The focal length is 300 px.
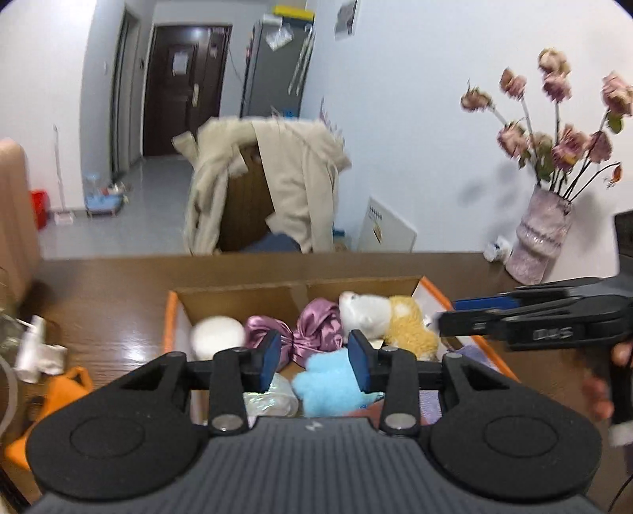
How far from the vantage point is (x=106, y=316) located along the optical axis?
1.047 ft

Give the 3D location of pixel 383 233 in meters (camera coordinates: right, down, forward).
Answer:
(0.328, -0.146, 1.387)

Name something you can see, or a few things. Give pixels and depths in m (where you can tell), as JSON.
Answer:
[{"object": "blue plush", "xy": [328, 380], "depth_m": 0.271}, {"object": "white round sponge", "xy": [218, 336], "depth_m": 0.296}, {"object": "beige coat", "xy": [277, 186], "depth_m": 0.956}, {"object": "crinkly clear bag", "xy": [273, 401]}, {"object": "purple satin bow", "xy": [313, 328], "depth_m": 0.318}, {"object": "white-and-yellow plush", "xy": [388, 320], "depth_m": 0.339}]

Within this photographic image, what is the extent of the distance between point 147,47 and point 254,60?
225.3cm

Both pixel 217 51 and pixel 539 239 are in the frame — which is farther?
pixel 217 51

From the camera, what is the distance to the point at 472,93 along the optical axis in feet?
1.806

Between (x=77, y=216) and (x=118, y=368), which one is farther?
(x=77, y=216)

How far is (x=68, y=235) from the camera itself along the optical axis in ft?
5.652

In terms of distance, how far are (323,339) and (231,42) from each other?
4.555m

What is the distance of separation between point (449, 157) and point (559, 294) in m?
0.938

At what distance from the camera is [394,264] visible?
574 mm

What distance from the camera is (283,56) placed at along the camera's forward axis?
2244 mm

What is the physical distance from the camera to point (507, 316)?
149 mm

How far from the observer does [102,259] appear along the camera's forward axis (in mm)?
419

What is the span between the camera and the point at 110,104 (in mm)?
2235

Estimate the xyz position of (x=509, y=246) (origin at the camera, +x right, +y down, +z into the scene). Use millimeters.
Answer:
(516, -47, 661)

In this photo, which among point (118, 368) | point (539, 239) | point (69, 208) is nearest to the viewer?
point (118, 368)

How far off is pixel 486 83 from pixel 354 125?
0.985 m
